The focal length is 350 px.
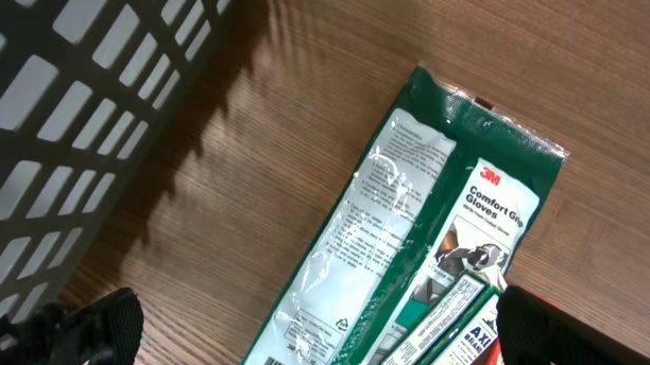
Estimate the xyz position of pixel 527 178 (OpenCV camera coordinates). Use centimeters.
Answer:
(15.2, -0.3, 25.9)

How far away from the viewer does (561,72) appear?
27.6 cm

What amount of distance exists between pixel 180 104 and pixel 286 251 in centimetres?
13.6

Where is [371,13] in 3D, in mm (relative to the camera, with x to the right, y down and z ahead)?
(37, -135, 276)

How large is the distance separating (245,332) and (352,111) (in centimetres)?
18.1

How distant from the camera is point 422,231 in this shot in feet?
0.777

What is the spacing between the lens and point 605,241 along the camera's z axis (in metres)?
0.263

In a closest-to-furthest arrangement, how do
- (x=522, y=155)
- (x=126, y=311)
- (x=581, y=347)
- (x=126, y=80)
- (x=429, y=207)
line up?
(x=581, y=347), (x=126, y=311), (x=126, y=80), (x=429, y=207), (x=522, y=155)

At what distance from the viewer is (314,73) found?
26.8 centimetres

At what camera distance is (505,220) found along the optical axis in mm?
247

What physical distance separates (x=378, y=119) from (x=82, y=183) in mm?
195

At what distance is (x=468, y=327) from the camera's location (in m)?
0.210

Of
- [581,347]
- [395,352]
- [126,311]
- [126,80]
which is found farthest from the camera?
[395,352]

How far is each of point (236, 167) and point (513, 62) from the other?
0.234 metres

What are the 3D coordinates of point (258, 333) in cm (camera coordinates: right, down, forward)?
(-4.8, 10.9, 24.5)

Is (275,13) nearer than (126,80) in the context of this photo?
No

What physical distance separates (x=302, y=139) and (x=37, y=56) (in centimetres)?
16.9

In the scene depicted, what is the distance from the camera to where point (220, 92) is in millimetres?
264

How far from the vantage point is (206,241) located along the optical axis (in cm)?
25.1

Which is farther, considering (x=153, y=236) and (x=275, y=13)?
(x=275, y=13)

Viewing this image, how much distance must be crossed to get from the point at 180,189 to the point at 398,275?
0.169 m

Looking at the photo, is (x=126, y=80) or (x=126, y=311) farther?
(x=126, y=80)

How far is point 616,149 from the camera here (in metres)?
0.271
